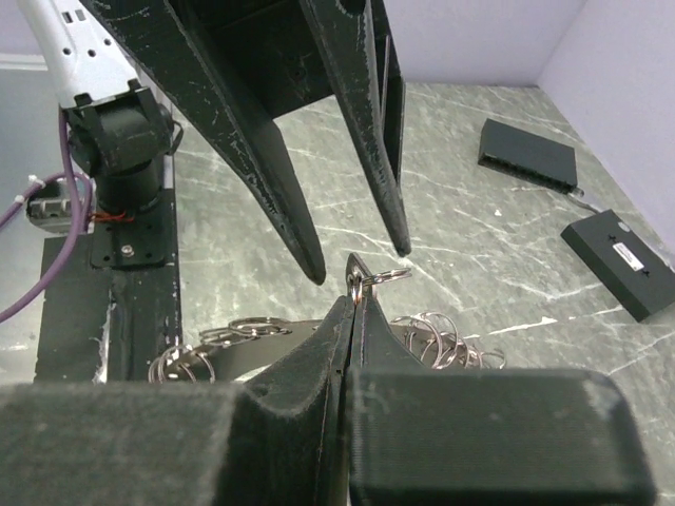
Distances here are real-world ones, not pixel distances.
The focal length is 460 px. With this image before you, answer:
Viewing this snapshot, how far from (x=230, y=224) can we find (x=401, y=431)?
1.804 ft

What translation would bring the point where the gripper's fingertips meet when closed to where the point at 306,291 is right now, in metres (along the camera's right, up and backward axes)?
(-0.041, -0.025, -0.371)

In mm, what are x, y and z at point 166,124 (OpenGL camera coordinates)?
(-169, 127, -467)

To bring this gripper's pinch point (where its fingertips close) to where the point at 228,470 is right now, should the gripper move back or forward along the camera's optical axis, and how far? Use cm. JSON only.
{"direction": "back", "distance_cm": 11.5}

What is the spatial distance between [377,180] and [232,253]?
1.361ft

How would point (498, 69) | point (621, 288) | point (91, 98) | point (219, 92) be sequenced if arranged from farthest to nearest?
point (498, 69)
point (621, 288)
point (91, 98)
point (219, 92)

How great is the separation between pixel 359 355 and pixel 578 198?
72.2 centimetres

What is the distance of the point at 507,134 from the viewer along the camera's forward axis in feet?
2.43

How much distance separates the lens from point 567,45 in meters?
0.84

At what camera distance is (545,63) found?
89.1 centimetres

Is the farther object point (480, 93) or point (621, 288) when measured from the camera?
point (480, 93)

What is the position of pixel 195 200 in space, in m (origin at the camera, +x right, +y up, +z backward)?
(-0.172, 0.064, -0.577)

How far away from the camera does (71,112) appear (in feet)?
1.40

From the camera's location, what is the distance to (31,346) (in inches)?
17.24

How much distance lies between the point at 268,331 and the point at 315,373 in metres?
0.40

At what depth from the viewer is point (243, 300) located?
502 mm

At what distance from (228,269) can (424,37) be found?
551 mm

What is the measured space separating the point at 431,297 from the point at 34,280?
41.8 centimetres

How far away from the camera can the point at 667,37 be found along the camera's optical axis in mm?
649

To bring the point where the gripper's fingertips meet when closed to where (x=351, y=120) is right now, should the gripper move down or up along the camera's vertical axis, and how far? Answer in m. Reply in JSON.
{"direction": "up", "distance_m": 0.058}

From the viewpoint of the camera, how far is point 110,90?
426 millimetres

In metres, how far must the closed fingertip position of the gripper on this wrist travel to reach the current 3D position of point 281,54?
0.10

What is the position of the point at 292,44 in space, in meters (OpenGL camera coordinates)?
(-0.016, 0.075, -0.166)

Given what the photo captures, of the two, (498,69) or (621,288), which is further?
(498,69)

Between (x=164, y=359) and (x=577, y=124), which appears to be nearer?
(x=164, y=359)

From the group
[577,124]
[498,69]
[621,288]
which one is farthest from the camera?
[498,69]

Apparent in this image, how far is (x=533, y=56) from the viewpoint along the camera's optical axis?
87.5cm
